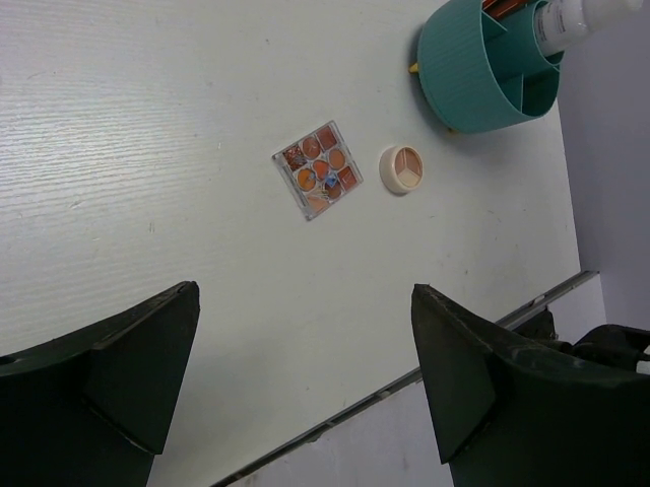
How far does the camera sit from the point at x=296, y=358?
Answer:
It's roughly 13.7 inches from the lens.
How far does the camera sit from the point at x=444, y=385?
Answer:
It's roughly 4.3 inches from the lens.
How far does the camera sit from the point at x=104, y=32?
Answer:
It's roughly 10.7 inches from the lens.
